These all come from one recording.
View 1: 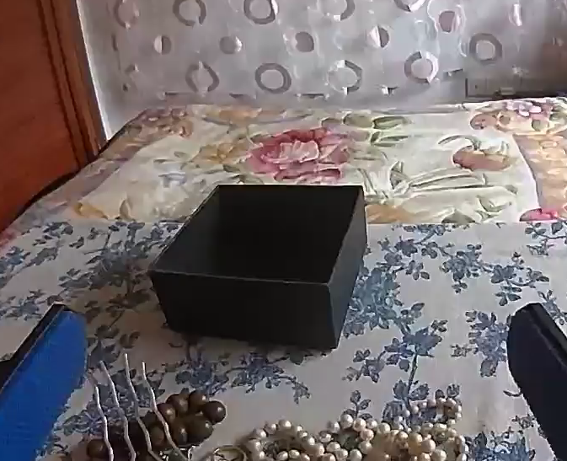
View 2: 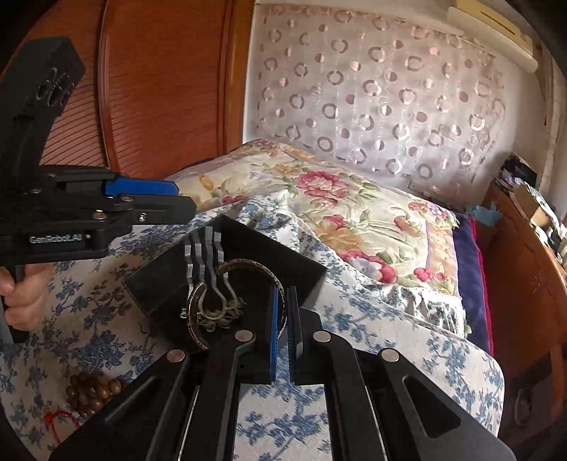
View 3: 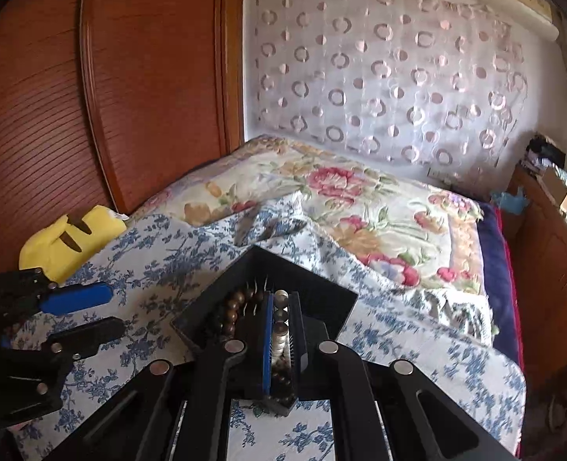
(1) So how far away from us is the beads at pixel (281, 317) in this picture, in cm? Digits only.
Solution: 12.1
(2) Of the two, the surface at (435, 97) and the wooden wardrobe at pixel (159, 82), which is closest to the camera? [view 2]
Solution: wooden wardrobe at pixel (159, 82)
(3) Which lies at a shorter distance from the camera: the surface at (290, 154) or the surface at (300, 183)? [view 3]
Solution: surface at (300, 183)
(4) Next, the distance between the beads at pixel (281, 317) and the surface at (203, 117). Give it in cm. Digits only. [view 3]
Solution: 122.8
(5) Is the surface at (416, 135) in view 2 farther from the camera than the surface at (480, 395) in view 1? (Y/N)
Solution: Y
